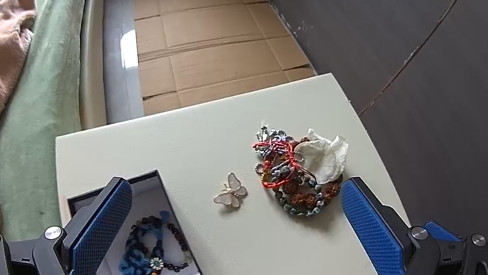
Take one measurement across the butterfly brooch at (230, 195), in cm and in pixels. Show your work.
Real size ≈ 3.4 cm
Edges: (224, 206), (240, 181)
Size in pixels = √((240 - 224)² + (206 - 181)²) = 30 px
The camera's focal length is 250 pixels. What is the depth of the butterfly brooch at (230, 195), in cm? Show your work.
Depth = focal length · real size / size in pixels = 250 · 3.4 / 30 = 28.3 cm
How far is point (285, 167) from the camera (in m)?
0.275
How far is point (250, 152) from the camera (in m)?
0.311
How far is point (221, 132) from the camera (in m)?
0.320
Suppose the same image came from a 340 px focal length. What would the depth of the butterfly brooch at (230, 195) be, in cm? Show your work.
Depth = focal length · real size / size in pixels = 340 · 3.4 / 30 = 38.5 cm
